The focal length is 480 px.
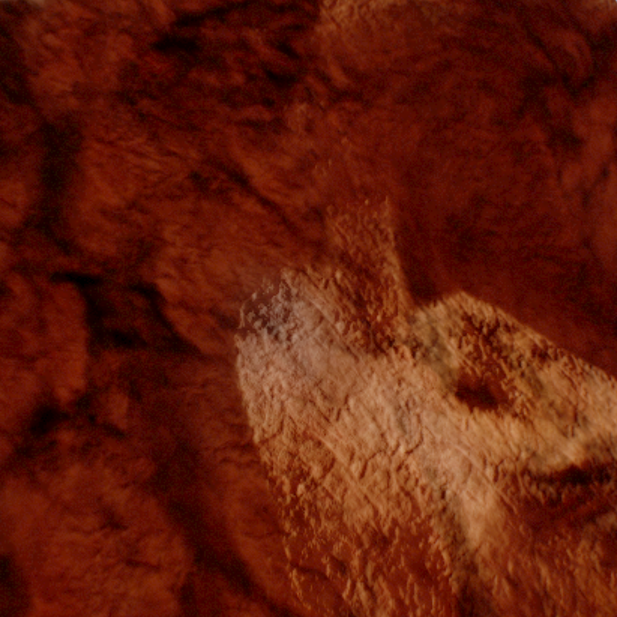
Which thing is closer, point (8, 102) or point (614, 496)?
point (8, 102)

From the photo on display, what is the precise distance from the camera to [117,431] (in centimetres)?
240

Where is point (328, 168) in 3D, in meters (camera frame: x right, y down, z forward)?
(0.14, -1.04, 3.64)

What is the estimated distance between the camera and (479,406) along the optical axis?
3241 millimetres

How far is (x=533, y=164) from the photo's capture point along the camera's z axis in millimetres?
4248

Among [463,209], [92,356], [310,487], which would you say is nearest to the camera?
[92,356]

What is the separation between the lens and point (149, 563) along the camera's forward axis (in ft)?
7.37

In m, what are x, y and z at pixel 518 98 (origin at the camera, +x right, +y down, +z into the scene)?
(1.81, -1.81, 4.26)

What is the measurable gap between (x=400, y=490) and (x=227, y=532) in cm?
101

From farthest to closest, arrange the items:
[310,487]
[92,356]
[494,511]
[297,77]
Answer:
[297,77]
[494,511]
[310,487]
[92,356]

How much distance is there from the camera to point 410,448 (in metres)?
2.93

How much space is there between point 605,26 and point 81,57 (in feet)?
15.7

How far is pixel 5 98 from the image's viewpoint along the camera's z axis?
2.83 m

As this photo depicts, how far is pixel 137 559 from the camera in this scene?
2.22 meters

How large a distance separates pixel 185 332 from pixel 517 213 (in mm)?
2998

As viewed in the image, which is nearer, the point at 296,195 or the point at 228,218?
the point at 228,218

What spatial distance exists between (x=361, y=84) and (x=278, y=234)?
1540mm

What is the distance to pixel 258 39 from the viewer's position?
12.4 ft

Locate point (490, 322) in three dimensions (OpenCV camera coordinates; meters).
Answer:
(1.37, 0.11, 3.67)

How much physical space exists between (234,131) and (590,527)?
11.8 ft

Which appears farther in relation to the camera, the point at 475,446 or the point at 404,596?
the point at 475,446

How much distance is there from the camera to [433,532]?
2.73m

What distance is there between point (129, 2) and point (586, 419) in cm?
442
